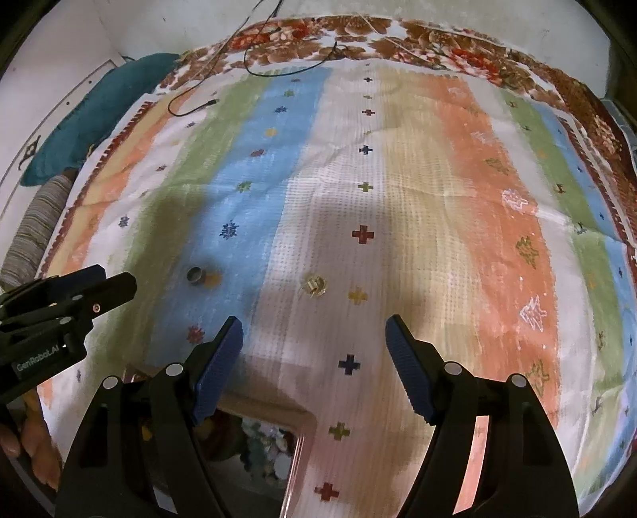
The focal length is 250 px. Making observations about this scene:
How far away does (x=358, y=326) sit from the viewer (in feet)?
0.609

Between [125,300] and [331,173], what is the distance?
228 millimetres

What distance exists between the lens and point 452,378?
68mm

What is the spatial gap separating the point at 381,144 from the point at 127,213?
0.367 metres

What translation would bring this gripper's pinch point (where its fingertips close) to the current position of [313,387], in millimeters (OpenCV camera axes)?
(-5, 61, 41)

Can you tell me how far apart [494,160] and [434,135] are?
9.3 cm

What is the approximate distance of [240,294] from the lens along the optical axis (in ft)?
0.695

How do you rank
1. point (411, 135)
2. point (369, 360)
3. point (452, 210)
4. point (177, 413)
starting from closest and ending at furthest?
1. point (177, 413)
2. point (369, 360)
3. point (452, 210)
4. point (411, 135)

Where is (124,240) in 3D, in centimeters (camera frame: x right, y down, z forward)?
(-26.3, -2.8, 25.6)

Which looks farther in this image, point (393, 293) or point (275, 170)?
point (275, 170)

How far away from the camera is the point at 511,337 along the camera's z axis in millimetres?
162

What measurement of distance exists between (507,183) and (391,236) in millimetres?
188

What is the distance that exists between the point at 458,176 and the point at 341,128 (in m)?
0.166

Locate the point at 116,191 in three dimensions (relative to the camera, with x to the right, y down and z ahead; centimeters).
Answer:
(-36.6, -12.4, 31.9)

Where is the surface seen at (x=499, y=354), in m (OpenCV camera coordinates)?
(0.157, 0.081, 0.158)

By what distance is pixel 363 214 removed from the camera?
0.228 meters

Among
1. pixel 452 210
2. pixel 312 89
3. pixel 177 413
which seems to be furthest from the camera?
pixel 312 89

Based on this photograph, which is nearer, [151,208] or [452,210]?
[452,210]

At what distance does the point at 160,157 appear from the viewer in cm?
33.5

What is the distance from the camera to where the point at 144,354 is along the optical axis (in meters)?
0.189

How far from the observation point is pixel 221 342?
3.54 inches

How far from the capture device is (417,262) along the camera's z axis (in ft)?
0.659

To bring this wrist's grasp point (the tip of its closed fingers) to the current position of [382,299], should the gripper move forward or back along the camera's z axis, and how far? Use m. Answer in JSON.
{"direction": "forward", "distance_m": 0.063}

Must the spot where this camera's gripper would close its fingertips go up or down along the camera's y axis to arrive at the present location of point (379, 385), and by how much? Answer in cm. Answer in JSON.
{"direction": "down", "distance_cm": 5.7}

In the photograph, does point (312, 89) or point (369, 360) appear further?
point (312, 89)

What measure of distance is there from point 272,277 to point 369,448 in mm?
166

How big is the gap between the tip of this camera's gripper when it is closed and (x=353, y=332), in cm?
6.4
